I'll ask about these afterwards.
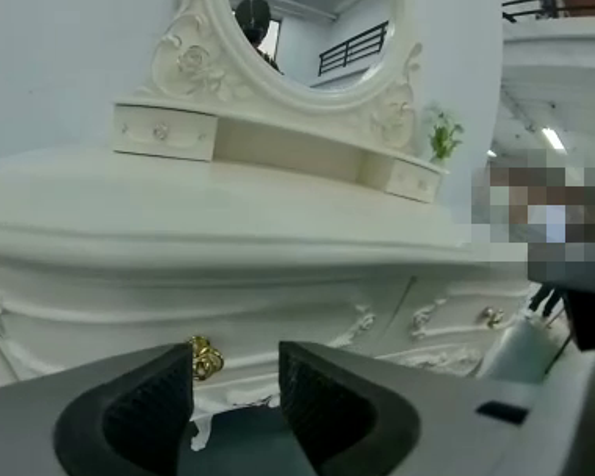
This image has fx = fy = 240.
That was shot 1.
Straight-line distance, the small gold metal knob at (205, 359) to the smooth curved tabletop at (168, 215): 10.5 cm.
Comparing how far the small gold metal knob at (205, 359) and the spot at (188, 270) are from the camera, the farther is the small gold metal knob at (205, 359).
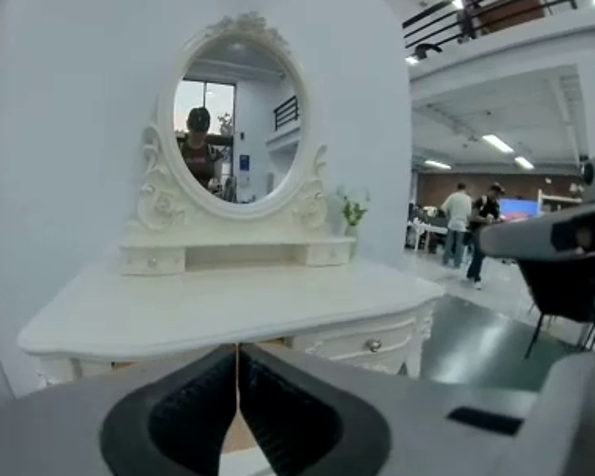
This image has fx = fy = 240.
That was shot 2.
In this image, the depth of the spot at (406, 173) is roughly 119.6 cm.
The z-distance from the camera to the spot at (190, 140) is 65.7 cm.
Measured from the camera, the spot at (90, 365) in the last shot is 28.6 cm away.
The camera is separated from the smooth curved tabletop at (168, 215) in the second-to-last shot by 12.6 cm.
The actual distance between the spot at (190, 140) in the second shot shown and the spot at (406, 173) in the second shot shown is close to 104.9 cm.
